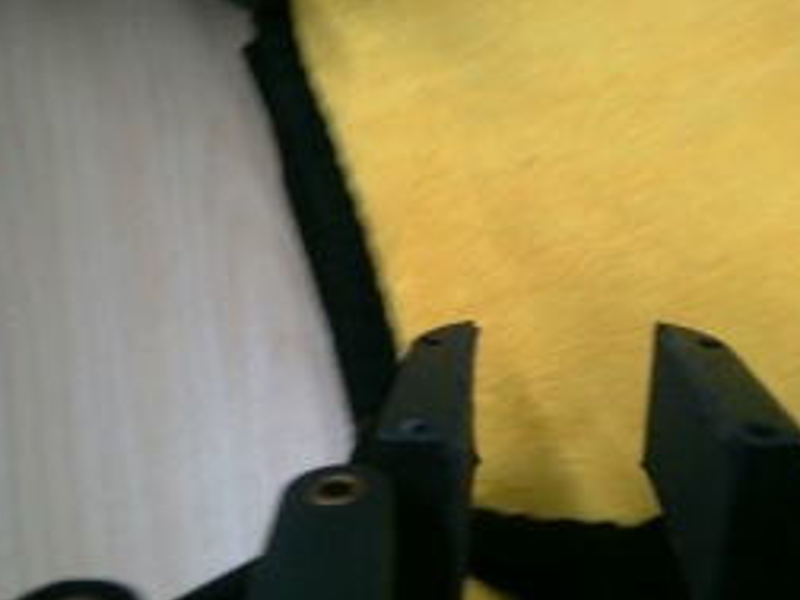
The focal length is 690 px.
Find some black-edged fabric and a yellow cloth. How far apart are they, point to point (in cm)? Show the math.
Black-edged fabric: at (315, 176), depth ≈ 18.2 cm
Yellow cloth: at (652, 144), depth ≈ 17.8 cm
Gap across the image ≈ 8.8 cm
Depth gap = 18.2 - 17.8 = 0.4 cm
Distance = √(gap across the image² + depth gap²) = √(8.8² + 0.4²) = 8.8 cm
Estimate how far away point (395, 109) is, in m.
0.19
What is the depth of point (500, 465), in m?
0.14
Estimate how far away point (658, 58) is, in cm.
19.4
